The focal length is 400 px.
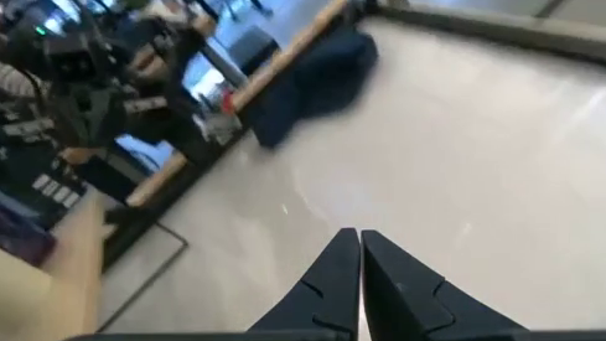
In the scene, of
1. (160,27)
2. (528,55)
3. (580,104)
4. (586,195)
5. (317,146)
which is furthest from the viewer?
(160,27)

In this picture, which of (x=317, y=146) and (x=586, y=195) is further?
(x=317, y=146)

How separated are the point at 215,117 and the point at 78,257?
14.84 inches

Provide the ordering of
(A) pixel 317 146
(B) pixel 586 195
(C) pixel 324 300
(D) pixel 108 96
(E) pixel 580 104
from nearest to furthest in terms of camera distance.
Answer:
(C) pixel 324 300 → (B) pixel 586 195 → (E) pixel 580 104 → (D) pixel 108 96 → (A) pixel 317 146

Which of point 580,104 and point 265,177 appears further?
point 265,177

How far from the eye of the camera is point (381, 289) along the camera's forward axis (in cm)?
8.3

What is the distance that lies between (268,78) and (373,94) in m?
0.284

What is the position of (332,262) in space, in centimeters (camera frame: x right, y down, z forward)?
(0.6, 1.9, 8.2)

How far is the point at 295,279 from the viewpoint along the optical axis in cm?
41.5

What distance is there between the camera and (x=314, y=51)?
0.612 metres

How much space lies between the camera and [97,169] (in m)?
1.714

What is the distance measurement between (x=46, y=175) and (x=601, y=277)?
1.972 metres

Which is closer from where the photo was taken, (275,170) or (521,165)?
(521,165)

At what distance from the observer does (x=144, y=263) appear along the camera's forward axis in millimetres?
644

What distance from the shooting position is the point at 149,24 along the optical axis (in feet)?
2.415

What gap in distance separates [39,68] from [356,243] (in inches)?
20.56

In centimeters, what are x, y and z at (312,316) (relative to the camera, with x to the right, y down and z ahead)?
(0.2, 2.2, 6.1)

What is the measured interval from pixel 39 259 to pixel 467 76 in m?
0.510

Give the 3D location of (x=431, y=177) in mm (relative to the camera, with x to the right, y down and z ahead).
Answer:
(125, 7, 383)

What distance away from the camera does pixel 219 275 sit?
1.645 feet

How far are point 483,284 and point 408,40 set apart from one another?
15.12 inches

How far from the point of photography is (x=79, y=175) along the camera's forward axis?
5.823 ft

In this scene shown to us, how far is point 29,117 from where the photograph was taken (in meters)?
0.465
